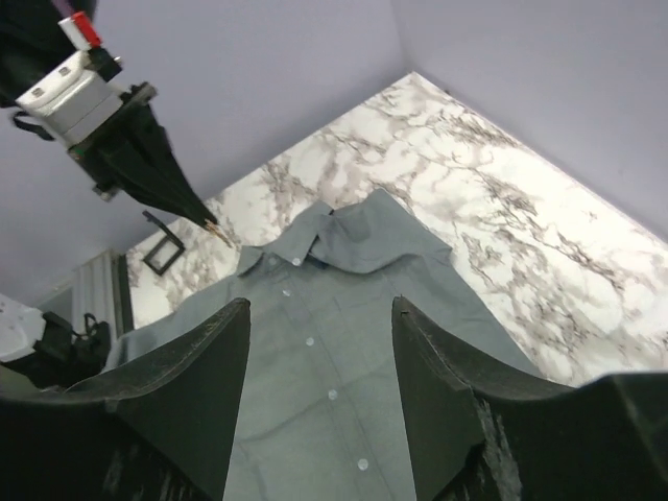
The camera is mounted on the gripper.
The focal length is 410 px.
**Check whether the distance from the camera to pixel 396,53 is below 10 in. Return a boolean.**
false

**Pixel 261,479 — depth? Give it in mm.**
The camera is 489 mm from pixel 261,479.

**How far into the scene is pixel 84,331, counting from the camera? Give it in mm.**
I'd say 747 mm.

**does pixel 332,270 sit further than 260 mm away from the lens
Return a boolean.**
true

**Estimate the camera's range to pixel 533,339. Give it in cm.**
Around 47.1 cm.

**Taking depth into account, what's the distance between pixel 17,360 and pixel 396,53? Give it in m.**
0.844 m

